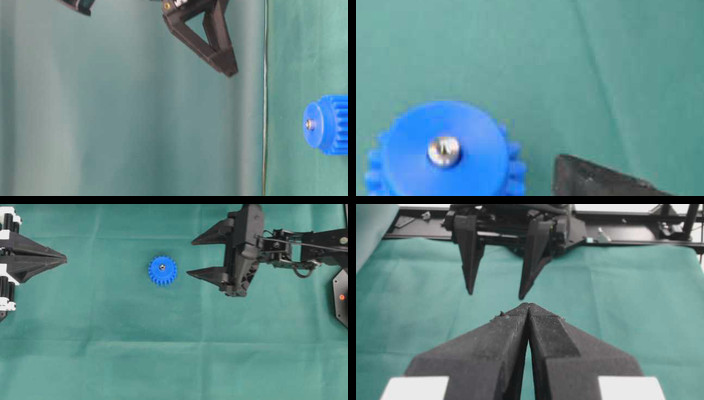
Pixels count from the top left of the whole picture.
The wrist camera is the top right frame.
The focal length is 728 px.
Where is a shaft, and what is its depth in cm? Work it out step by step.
Position in the image: (443, 149)
Opposite edges: (433, 140), (456, 162)
Size in pixels = sqrt((456 - 433)^2 + (162 - 140)^2) = 32 px
True size ≈ 1.3 cm
Depth = focal length * true size / size in pixels = 728 * 1.3 / 32 = 29.6 cm
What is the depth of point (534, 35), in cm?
36.1
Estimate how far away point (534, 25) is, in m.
0.364
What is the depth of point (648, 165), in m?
0.326
